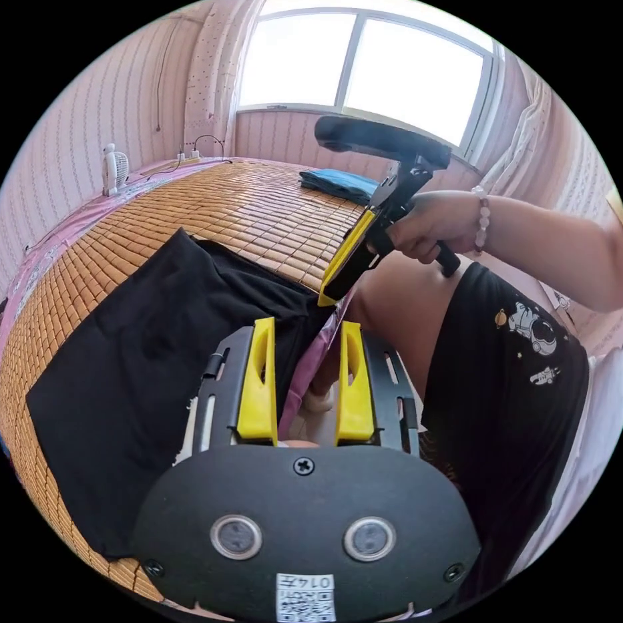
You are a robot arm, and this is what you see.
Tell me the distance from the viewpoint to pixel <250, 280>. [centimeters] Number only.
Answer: 29.1
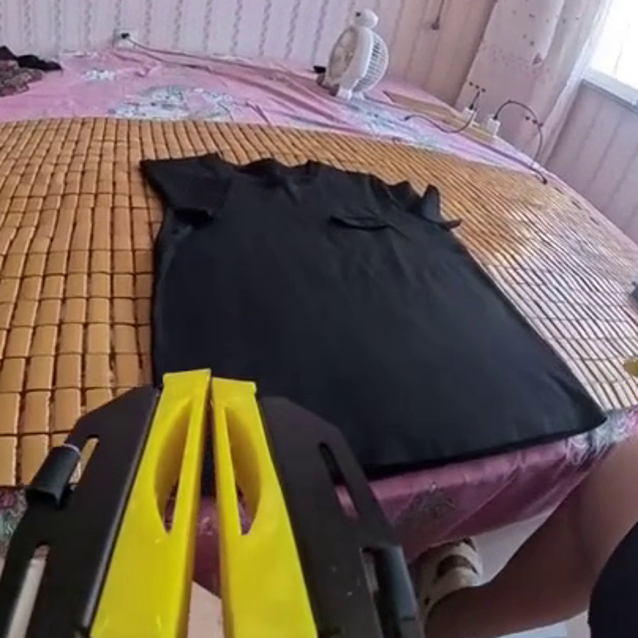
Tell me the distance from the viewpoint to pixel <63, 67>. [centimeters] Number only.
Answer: 147.4
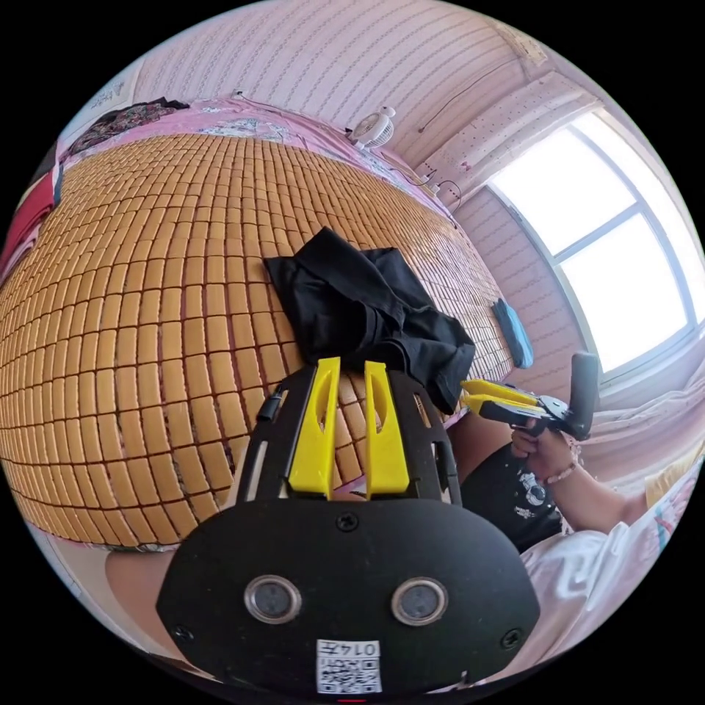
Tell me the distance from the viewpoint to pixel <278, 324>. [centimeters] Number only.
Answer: 26.1
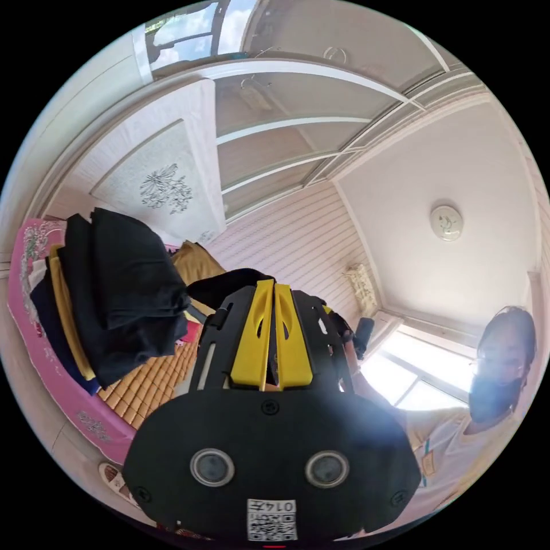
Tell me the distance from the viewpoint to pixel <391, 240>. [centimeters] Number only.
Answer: 277.8
